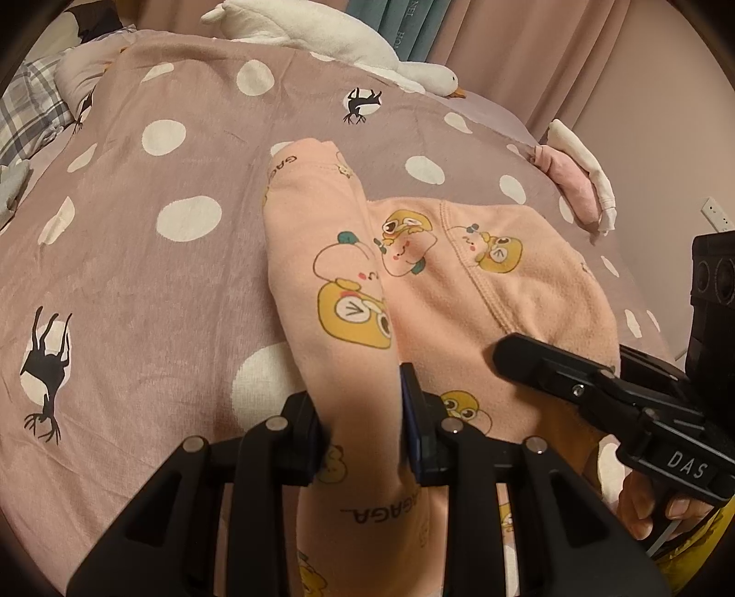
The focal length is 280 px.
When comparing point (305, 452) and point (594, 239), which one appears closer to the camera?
point (305, 452)

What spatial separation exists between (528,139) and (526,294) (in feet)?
3.483

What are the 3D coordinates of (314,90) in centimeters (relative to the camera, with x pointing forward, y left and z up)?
(38.1, 9.6, 36.4)

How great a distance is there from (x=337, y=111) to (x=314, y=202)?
39.6cm

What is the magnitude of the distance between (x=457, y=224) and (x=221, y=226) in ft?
0.640

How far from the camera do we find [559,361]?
3.42 inches

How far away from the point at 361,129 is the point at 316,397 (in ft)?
1.468

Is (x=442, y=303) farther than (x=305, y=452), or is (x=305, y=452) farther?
(x=442, y=303)

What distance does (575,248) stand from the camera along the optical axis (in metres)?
0.444

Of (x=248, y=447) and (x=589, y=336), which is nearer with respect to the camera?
(x=248, y=447)

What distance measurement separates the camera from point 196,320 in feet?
0.529

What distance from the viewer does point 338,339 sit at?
0.284ft

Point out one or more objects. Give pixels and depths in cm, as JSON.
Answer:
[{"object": "polka-dot bedspread", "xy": [138, 257], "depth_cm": 17.1}]

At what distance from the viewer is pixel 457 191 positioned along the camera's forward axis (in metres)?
0.397

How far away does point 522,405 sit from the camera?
0.343 feet

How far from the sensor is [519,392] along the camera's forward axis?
0.344ft

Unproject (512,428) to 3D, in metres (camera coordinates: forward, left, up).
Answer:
(0.106, -0.064, -0.058)

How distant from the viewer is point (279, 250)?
10.5 centimetres
